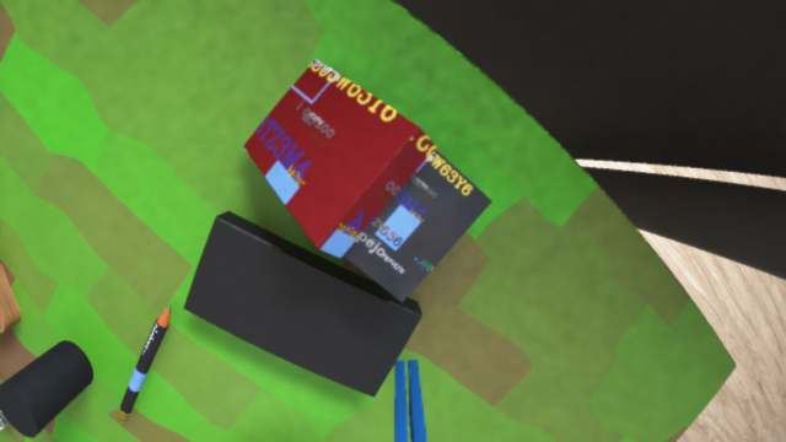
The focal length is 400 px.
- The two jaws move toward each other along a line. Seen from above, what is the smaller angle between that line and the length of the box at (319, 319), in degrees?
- about 29°
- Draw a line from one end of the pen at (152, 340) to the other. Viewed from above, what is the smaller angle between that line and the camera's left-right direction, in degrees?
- about 55°
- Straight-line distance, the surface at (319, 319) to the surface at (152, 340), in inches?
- about 4.5 inches
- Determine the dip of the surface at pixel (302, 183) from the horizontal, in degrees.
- about 44°
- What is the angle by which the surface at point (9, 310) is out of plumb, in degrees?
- about 0°
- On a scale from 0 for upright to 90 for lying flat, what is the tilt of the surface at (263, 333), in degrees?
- about 90°
